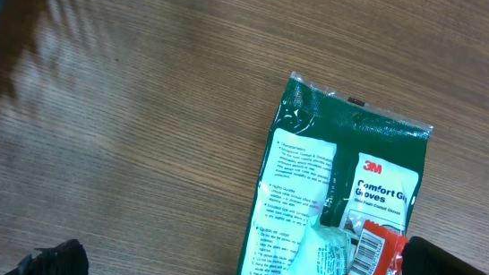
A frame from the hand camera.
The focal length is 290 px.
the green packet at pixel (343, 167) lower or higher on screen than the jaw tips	higher
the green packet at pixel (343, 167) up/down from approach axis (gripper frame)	down by 40 mm
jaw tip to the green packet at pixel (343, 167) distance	156 mm
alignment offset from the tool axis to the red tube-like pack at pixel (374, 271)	right by 81 mm and down by 80 mm
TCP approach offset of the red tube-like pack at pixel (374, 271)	64 mm
